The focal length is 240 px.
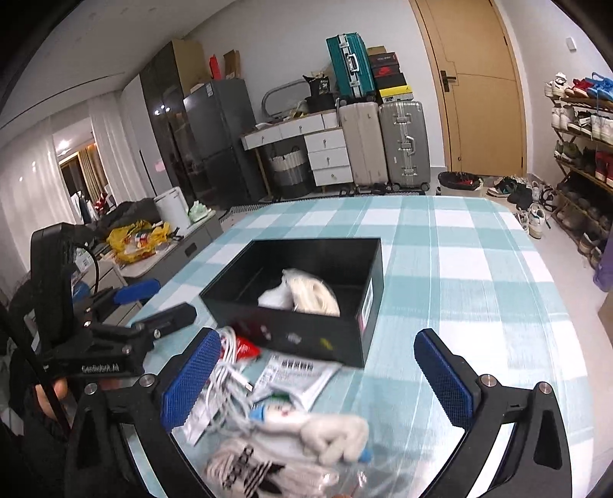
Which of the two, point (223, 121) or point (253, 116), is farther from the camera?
point (253, 116)

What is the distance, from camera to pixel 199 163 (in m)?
2.36

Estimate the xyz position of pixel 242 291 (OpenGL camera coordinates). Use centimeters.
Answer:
(-10.1, -3.5, -30.0)

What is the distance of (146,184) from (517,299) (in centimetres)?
394.1

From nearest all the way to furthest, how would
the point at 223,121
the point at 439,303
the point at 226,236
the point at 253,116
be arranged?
the point at 439,303 < the point at 226,236 < the point at 223,121 < the point at 253,116

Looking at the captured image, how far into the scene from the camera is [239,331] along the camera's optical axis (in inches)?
9.67

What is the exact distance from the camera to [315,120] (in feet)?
5.50

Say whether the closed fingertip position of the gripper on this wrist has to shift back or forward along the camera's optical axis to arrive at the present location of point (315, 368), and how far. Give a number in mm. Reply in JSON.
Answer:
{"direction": "forward", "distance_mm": 79}

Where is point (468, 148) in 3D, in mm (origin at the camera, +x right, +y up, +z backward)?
(1446, 1122, -1723)

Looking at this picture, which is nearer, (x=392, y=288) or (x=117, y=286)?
(x=392, y=288)

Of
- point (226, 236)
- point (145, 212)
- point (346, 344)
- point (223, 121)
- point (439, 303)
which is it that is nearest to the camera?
point (346, 344)

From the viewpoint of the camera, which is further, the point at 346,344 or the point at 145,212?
the point at 145,212

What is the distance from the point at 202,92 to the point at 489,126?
2824 mm

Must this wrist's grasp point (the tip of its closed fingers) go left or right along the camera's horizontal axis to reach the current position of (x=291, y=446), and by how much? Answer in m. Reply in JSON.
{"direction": "left", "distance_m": 0.024}

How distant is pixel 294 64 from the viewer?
168.1 centimetres

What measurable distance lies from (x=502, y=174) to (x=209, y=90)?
303.3 centimetres

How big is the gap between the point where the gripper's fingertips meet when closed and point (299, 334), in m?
0.08

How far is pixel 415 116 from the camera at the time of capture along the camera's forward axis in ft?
4.50

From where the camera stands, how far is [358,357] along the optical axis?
19.5 centimetres

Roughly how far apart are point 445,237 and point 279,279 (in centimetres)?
27.8

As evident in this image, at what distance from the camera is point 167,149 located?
2.32 metres

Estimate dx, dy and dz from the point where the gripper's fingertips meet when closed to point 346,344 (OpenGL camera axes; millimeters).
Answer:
(23, -30, -59)

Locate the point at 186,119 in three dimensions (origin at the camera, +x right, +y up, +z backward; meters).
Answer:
(-1.499, 1.662, -1.986)

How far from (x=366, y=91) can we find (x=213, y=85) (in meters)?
1.44

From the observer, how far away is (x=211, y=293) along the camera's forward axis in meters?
0.25

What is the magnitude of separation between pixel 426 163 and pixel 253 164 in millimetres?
1668

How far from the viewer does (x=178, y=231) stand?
3.215ft
